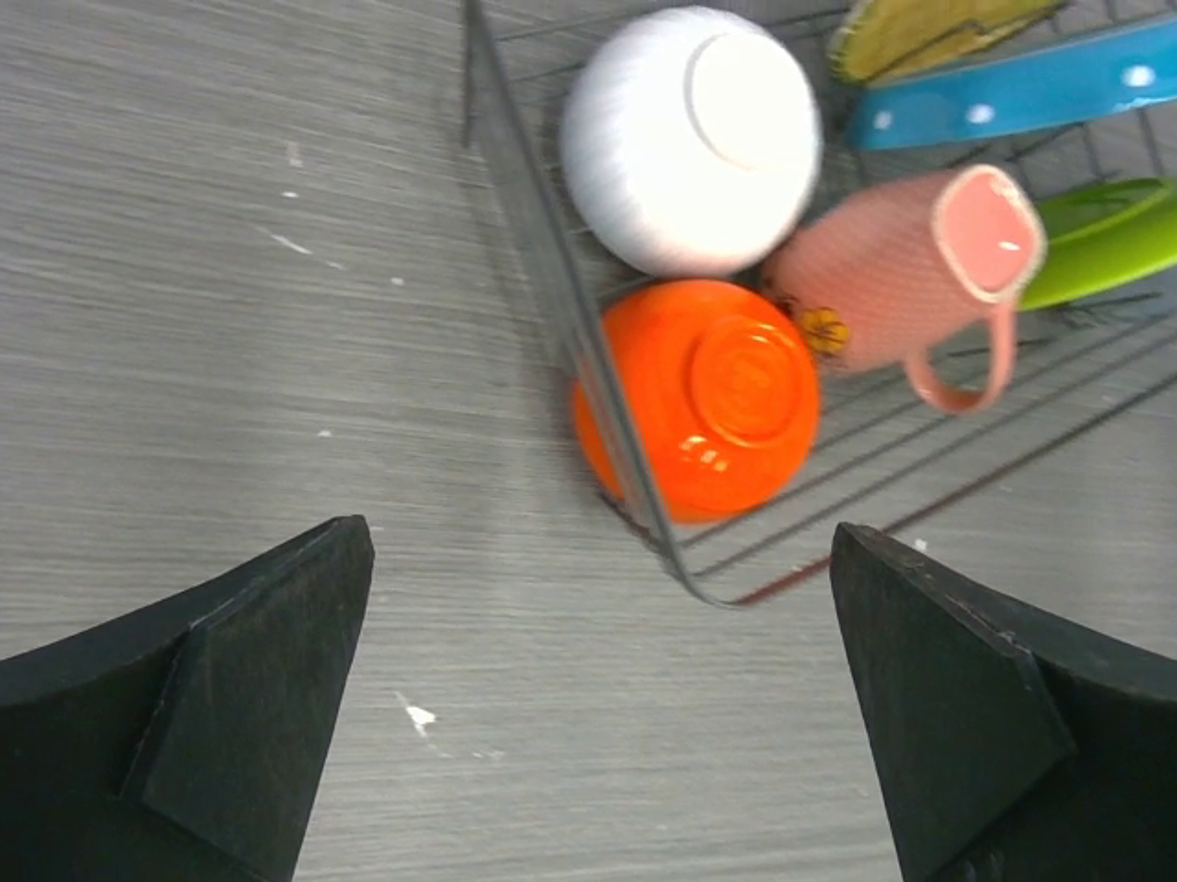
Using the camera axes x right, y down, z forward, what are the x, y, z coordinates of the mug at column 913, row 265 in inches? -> (4.6, -2.7, 12.0)
